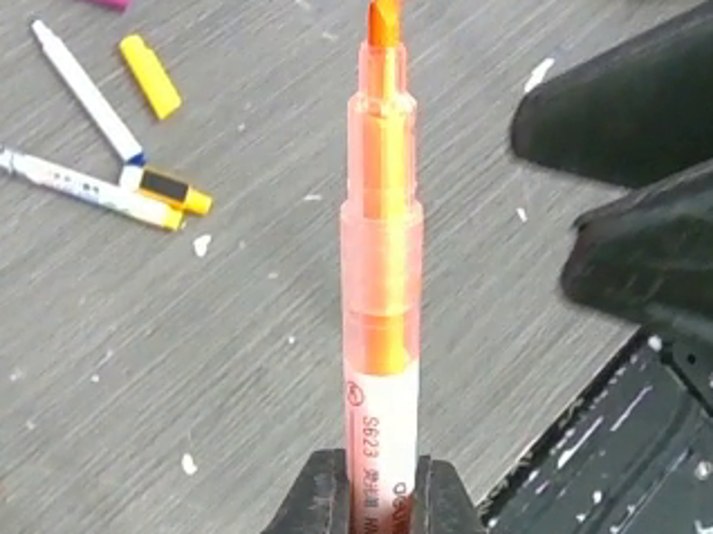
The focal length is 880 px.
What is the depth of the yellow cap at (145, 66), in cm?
42.0
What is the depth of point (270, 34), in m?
0.465
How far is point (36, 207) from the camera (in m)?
0.403
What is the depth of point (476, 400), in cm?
47.0
